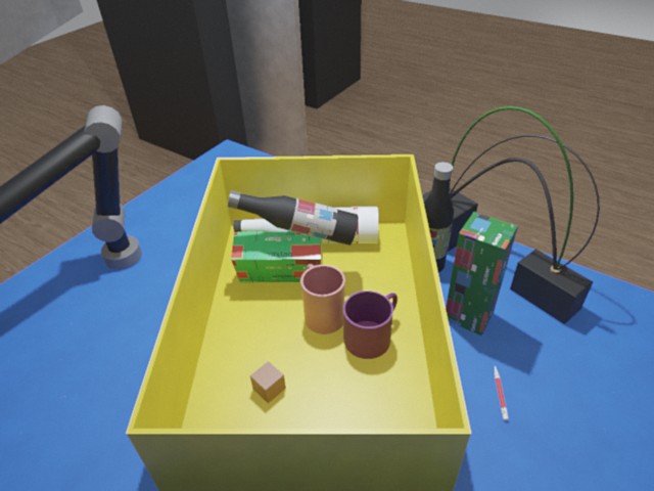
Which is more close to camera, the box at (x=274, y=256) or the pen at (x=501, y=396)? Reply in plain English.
That would be the pen.

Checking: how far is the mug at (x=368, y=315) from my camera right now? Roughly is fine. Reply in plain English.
The camera is 91 centimeters from the mug at (x=368, y=315).

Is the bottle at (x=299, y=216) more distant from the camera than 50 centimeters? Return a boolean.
True

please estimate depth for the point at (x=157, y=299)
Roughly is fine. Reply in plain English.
I'd say 99 centimeters.

